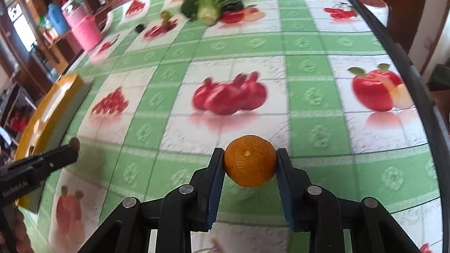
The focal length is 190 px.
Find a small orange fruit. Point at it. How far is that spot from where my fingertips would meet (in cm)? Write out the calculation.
Where the fingertips would meet: at (249, 156), depth ≈ 12.9 cm
Small orange fruit: at (250, 159), depth ≈ 10.2 cm
Ahead = object depth - fingertip depth = 10.2 - 12.9 = -2.7 cm
Right of the fingertips ≈ 0.0 cm
Down from the fingertips ≈ -0.6 cm
Straight-line distance = sqrt(ahead^2 + right^2 + down^2) = sqrt((-2.7)^2 + 0.0^2 + (-0.6)^2) = 2.8 cm
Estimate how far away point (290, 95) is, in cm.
20.2
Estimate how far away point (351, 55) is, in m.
0.227
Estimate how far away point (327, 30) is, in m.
0.271
